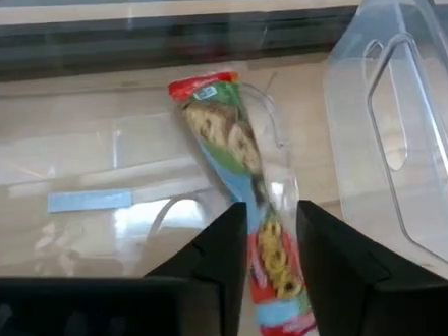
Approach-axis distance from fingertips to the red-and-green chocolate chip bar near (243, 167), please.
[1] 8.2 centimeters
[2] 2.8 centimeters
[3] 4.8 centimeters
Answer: [3] 4.8 centimeters
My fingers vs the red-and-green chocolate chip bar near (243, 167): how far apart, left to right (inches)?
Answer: left: 0.4 inches
